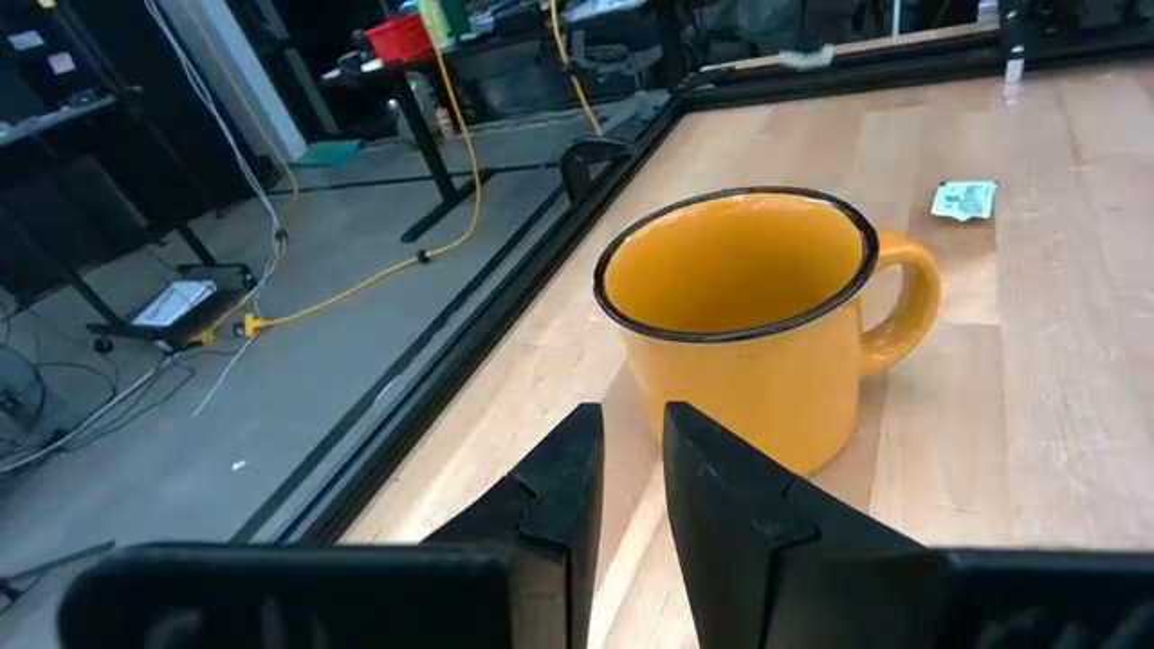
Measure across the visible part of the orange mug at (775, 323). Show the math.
Real span ~ 14.8 cm
Edge pixels: (596, 275), (904, 358)
Apparent span = sqrt((904 - 596)**2 + (358 - 275)**2) = 319 px
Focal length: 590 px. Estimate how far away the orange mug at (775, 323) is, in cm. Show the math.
Distance = focal length * real span / apparent span = 590 * 14.8 / 319 = 27.4 cm
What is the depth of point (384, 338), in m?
2.270
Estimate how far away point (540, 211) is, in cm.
277.6
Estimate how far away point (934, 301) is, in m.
0.257
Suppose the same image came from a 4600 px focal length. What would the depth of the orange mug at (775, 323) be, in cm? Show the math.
Distance = focal length * real span / apparent span = 4600 * 14.8 / 319 = 213.4 cm
